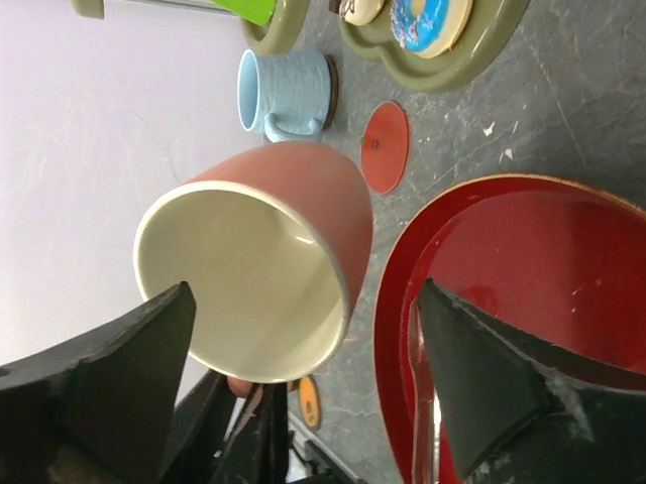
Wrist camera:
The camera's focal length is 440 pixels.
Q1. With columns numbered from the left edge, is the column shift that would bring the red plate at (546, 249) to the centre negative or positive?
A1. negative

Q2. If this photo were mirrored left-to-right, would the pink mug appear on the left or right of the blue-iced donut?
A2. right

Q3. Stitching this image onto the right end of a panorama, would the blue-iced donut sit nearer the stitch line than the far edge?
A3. no

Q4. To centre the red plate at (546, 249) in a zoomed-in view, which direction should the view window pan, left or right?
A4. right

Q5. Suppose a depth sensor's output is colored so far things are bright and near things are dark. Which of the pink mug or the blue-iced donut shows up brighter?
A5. the blue-iced donut

